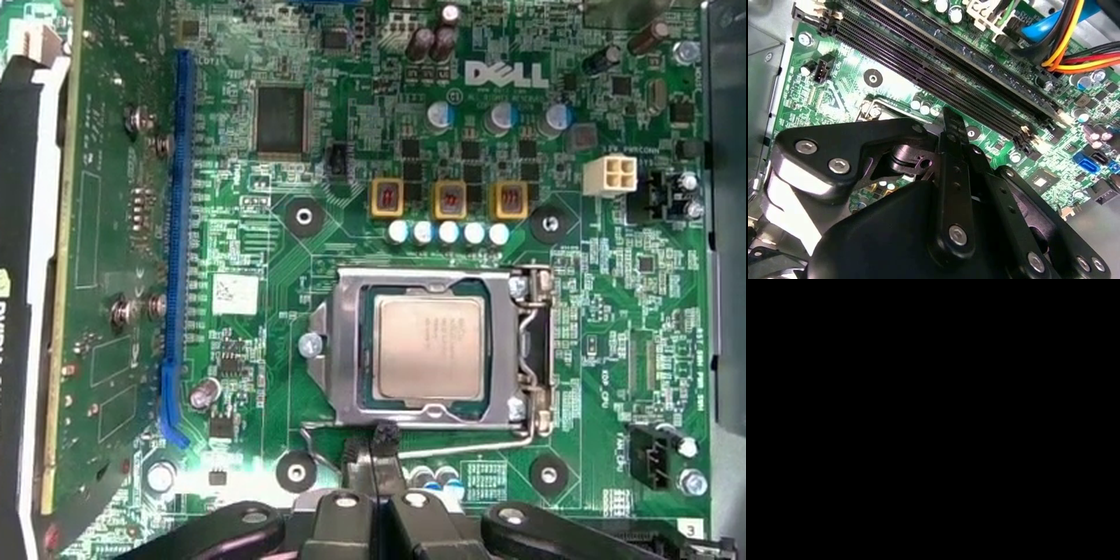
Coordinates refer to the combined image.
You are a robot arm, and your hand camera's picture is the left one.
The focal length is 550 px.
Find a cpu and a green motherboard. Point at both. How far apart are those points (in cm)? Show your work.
Cpu: pixel (430, 336), depth ≈ 15.8 cm
Green motherboard: pixel (333, 75), depth ≈ 16.7 cm
Offset in the image plane ≈ 8.3 cm
Depth offset = 16.7 - 15.8 = 0.9 cm
Distance = √(offset in the image plane² + depth offset²) = √(8.3² + 0.9²) = 8.3 cm
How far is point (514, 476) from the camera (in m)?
0.161
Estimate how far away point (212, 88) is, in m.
0.166
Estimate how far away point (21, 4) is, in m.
0.165
